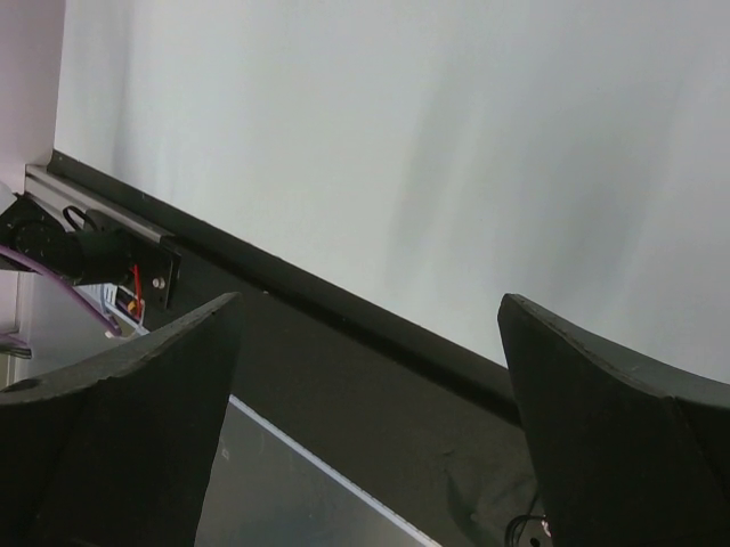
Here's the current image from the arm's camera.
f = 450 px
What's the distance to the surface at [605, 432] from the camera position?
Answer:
90 mm
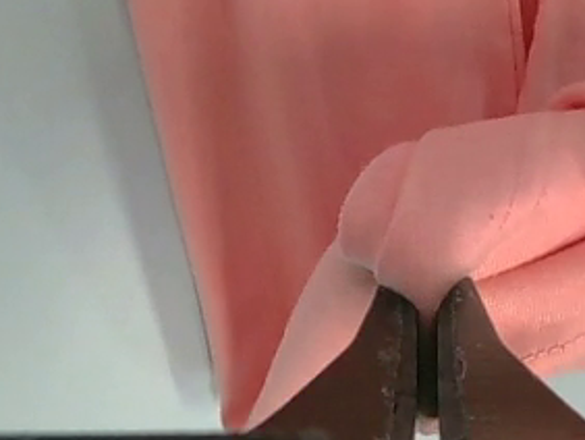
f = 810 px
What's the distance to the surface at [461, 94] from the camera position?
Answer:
246 mm
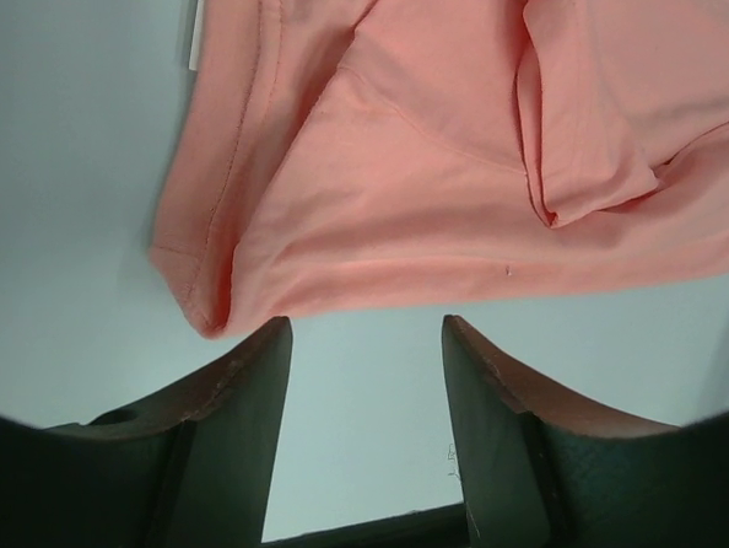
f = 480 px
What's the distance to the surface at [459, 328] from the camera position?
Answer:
130 mm
